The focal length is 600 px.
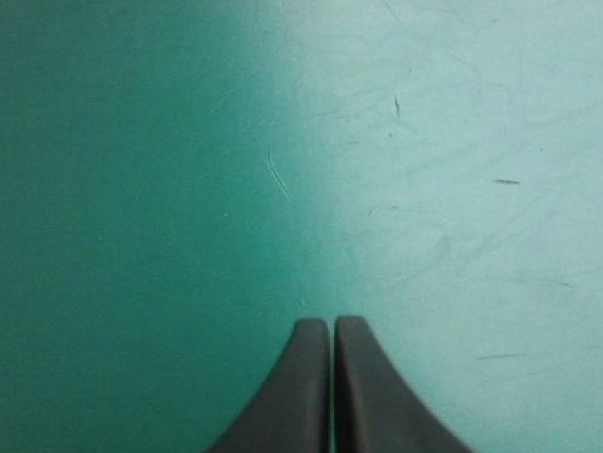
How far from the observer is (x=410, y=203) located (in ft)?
0.73

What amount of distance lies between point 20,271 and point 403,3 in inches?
7.19

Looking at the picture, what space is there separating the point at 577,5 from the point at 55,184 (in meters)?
0.22

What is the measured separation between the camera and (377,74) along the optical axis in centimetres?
23.8

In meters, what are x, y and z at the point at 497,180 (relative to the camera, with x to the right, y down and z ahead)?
(0.073, -0.017, 0.221)

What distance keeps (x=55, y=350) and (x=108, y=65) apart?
0.376 feet

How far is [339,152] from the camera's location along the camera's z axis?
0.757 ft

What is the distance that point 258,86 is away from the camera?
0.24m

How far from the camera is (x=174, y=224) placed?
232 mm

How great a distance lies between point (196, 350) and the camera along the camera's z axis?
0.22 metres

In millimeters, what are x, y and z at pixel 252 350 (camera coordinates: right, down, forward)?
(-17, 44, 216)

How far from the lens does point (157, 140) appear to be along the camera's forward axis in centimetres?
24.1

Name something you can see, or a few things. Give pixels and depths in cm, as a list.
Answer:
- bare teal-green table cover (492,123): 22.7 cm

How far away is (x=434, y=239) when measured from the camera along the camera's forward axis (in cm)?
21.8

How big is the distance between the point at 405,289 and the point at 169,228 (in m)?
0.09
